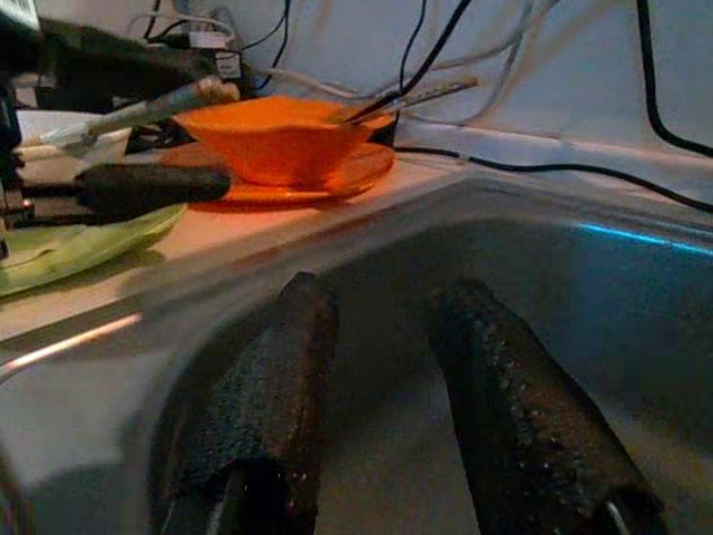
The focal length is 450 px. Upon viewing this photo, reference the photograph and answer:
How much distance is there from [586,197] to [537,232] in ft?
0.232

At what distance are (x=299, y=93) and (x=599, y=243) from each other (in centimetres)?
44.9

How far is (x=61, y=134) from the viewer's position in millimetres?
208

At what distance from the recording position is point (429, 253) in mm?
335

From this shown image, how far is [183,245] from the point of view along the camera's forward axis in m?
0.286

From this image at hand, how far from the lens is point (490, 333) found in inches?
3.00

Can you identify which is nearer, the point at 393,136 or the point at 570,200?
the point at 570,200

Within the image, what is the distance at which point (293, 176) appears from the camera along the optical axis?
379 millimetres

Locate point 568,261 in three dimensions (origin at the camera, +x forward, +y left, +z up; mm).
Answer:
(347, -167, 2)

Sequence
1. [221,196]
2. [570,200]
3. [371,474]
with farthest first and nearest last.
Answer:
[570,200] > [371,474] > [221,196]

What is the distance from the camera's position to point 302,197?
0.351m

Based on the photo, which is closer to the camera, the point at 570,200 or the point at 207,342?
the point at 207,342

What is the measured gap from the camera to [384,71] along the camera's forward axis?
0.518m

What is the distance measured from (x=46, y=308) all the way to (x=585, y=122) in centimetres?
43.4

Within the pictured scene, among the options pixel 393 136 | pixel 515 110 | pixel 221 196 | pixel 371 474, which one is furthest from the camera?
pixel 393 136

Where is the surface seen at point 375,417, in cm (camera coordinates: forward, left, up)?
(33.3, -1.5, -11.5)

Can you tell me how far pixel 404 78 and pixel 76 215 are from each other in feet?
1.348

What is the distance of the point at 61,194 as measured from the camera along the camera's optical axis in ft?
0.525

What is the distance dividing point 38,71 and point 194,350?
0.119m

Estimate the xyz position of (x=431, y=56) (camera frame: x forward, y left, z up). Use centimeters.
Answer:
(41.8, -7.2, 19.5)

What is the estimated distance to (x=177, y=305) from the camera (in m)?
0.218

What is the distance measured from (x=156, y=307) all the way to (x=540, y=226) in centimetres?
28.2
